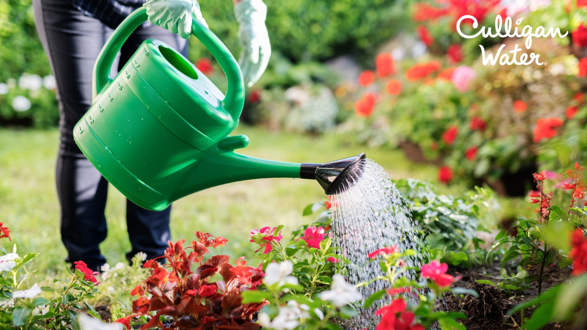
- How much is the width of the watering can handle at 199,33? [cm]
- 26.3 cm
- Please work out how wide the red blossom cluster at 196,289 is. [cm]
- 23.1 cm
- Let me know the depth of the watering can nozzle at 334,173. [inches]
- 47.6 in
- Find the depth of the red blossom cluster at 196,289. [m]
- 1.144 m
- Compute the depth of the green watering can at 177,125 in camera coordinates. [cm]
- 121.0 cm
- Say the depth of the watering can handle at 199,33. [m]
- 1.221 m
